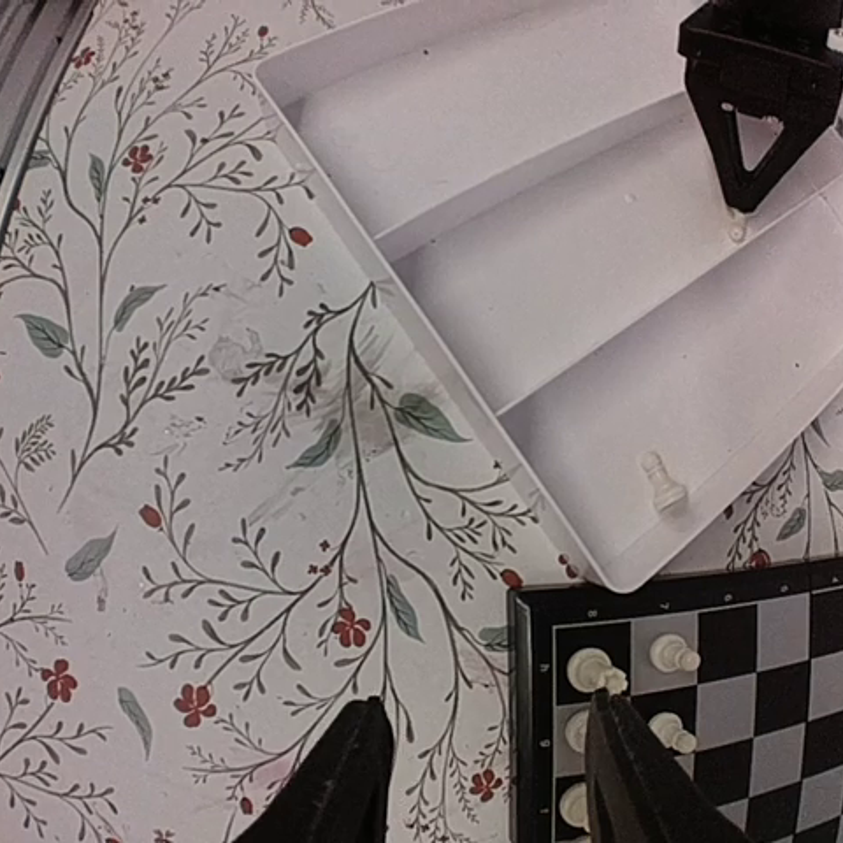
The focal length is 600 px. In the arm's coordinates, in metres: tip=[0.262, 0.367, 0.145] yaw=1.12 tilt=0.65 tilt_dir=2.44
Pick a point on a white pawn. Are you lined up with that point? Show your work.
White pawn: at (671, 654)
Going straight down, the gripper lands at: (417, 616)
Gap right in the image ≈ 0.097 m
Gap up in the image ≈ -0.020 m
Image right, in the arm's axes = (cos(yaw), sin(yaw)) = (cos(1.12), sin(1.12)) = (0.436, 0.900)
Image up, in the arm's axes = (-sin(yaw), cos(yaw)) = (-0.900, 0.436)
Move = gap right × image right + gap up × image up = 0.097 × (0.436, 0.900) + (-0.020) × (-0.900, 0.436) = (0.060, 0.079) m
Target = tip + move = (0.262, 0.367) + (0.060, 0.079) = (0.322, 0.446) m
Distance to move = √(0.060² + 0.079²) = 0.099 m
Lined up (within 0.02 m)? 0.099 ≥ 0.02, so no
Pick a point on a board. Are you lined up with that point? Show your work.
Board: at (792, 703)
Going straight down, the gripper lands at: (417, 616)
Gap right in the image ≈ 0.167 m
Gap up in the image ≈ -0.056 m
Image right, in the arm's axes = (cos(yaw), sin(yaw)) = (cos(1.12), sin(1.12)) = (0.436, 0.900)
Image up, in the arm's axes = (-sin(yaw), cos(yaw)) = (-0.900, 0.436)
Move = gap right × image right + gap up × image up = 0.167 × (0.436, 0.900) + (-0.056) × (-0.900, 0.436) = (0.123, 0.126) m
Target = tip + move = (0.262, 0.367) + (0.123, 0.126) = (0.385, 0.493) m
Distance to move = √(0.123² + 0.126²) = 0.176 m
Lined up (within 0.02 m)? 0.176 ≥ 0.02, so no
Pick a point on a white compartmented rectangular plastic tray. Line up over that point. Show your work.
White compartmented rectangular plastic tray: at (503, 150)
Going straight down, the gripper lands at: (417, 616)
Gap right in the image ≈ 0.039 m
Gap up in the image ≈ 0.207 m
Image right, in the arm's axes = (cos(yaw), sin(yaw)) = (cos(1.12), sin(1.12)) = (0.436, 0.900)
Image up, in the arm's axes = (-sin(yaw), cos(yaw)) = (-0.900, 0.436)
Move = gap right × image right + gap up × image up = 0.039 × (0.436, 0.900) + 0.207 × (-0.900, 0.436) = (-0.169, 0.125) m
Target = tip + move = (0.262, 0.367) + (-0.169, 0.125) = (0.093, 0.492) m
Distance to move = √((-0.169)² + 0.125²) = 0.210 m
Lined up already (within 0.02 m)? 0.210 ≥ 0.02, so no
